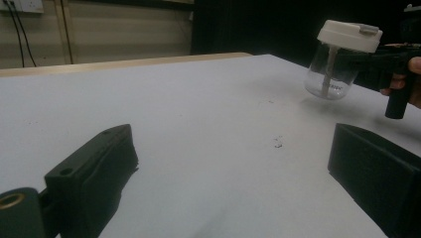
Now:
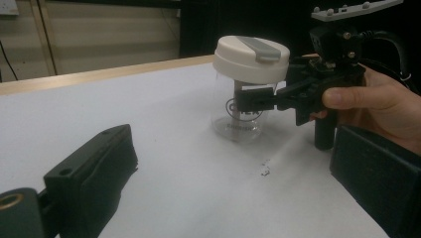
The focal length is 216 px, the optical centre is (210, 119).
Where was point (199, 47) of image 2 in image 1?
[209, 49]
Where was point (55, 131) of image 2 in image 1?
[95, 103]
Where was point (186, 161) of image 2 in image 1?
[209, 132]
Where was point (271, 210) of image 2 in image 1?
[284, 172]
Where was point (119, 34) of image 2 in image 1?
[134, 34]
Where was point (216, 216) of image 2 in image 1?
[238, 172]
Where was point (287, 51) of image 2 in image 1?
moved
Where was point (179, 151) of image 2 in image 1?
[202, 124]
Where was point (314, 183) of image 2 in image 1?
[321, 156]
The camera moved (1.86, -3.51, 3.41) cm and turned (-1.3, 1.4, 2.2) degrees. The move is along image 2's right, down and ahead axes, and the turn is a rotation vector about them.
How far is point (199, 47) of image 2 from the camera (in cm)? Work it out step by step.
Same point in image 1: (209, 49)
Lens distortion: small
Corrected for the turn = (209, 49) rotated by (1.3, -1.4, -2.2) degrees = (201, 44)
Shift in y = 44 - 47 = -3 px, too small to triangulate
Depth: about 159.0 cm
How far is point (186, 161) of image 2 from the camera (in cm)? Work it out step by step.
Same point in image 1: (209, 132)
Lens distortion: small
Corrected for the turn = (209, 132) rotated by (1.3, -1.4, -2.2) degrees = (204, 127)
Shift in y = 127 - 161 = -34 px
Pixels from centre = 127 - 119 = 8 px
Depth = (focal length * move down - pixels from centre * move ahead) / shift = (216 * (-3.51) - 8 * 3.41) / (-34) = (-758.16 - 27.28) / (-34) = -785.44 / (-34) = 23.1 cm
